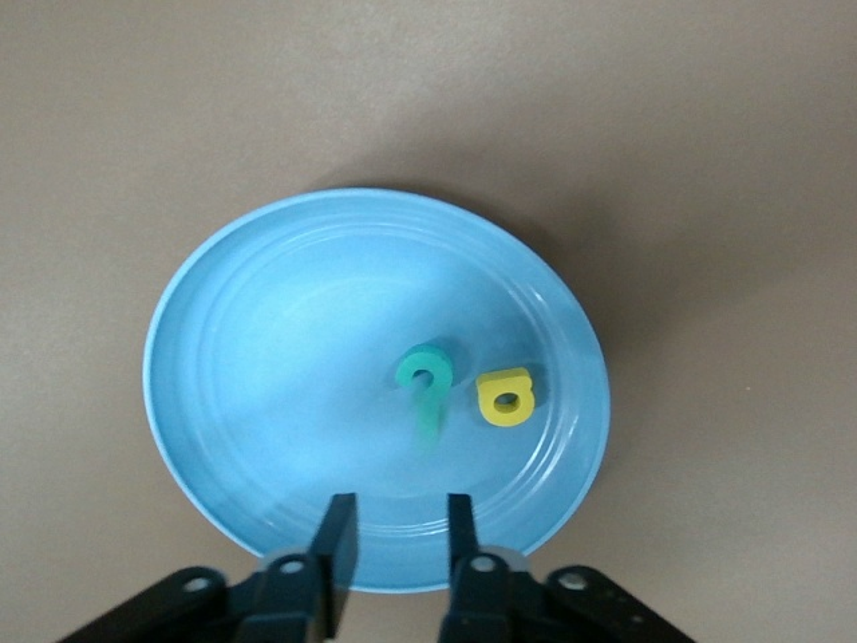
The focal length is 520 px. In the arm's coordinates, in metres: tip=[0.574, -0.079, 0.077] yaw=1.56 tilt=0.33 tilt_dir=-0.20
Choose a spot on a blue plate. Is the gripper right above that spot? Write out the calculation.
Blue plate: at (287, 322)
Going straight down, the gripper lands at: (420, 393)
Error right in the image ≈ -0.057 m
Error up in the image ≈ 0.034 m
Image right, in the arm's axes = (cos(yaw), sin(yaw)) = (cos(1.56), sin(1.56)) = (0.011, 1.000)
Image up, in the arm's axes = (-sin(yaw), cos(yaw)) = (-1.000, 0.011)
Move = error right × image right + error up × image up = -0.057 × (0.011, 1.000) + 0.034 × (-1.000, 0.011) = (-0.035, -0.057) m
New position = tip + move = (0.574, -0.079) + (-0.035, -0.057) = (0.539, -0.136) m
Length of the move = √((-0.035)² + (-0.057)²) = 0.067 m
Lined up (within 0.02 m)? 0.067 ≥ 0.02, so no
